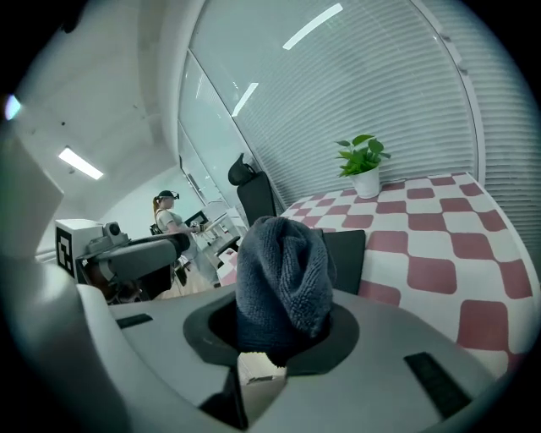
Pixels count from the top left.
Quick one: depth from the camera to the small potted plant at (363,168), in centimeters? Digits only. 34.4
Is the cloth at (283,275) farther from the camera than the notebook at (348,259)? No.
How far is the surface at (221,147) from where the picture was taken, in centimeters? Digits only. 104.9
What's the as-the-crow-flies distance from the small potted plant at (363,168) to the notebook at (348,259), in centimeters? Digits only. 30.2
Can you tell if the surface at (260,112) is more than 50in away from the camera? No.
